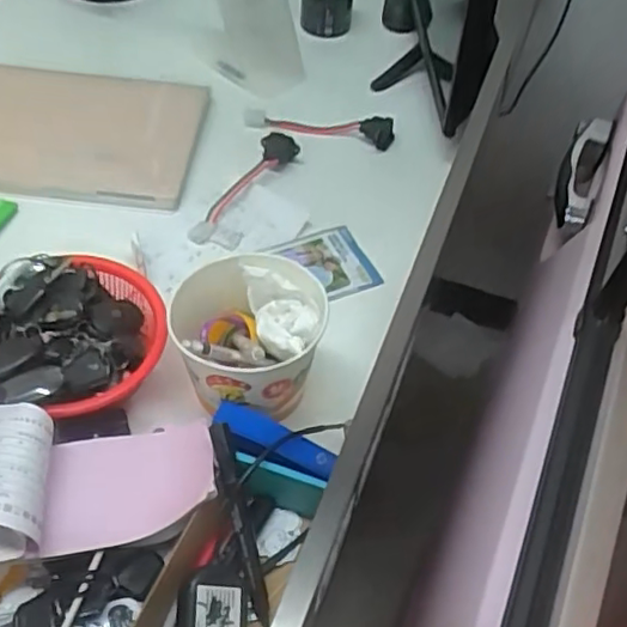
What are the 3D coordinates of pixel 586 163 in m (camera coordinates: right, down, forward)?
(0.314, -0.163, 0.893)

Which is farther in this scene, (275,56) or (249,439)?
(275,56)

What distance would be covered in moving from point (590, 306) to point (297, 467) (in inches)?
11.98

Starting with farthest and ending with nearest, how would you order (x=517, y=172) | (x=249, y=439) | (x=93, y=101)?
(x=517, y=172)
(x=93, y=101)
(x=249, y=439)

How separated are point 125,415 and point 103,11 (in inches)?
26.98

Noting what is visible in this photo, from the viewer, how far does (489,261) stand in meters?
1.70

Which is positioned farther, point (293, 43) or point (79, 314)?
point (293, 43)

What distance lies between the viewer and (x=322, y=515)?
1.354 ft

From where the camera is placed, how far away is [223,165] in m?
0.83

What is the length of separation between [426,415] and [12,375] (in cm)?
137.3

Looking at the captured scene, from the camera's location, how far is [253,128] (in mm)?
885

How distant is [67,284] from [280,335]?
19.7cm

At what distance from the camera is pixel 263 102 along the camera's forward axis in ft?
3.05

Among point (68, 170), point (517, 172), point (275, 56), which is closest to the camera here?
point (68, 170)

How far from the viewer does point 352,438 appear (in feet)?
1.42

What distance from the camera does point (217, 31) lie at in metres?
1.02

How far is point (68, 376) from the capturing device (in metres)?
0.58

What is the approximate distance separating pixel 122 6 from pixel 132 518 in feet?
2.51

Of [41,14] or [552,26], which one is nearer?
[41,14]

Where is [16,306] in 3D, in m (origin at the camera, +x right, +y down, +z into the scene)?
(-0.259, -0.003, 0.621)

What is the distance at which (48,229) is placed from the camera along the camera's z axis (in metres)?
0.79

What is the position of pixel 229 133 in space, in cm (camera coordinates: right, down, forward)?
(-10.0, -19.8, 88.1)

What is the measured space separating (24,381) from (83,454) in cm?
7.3
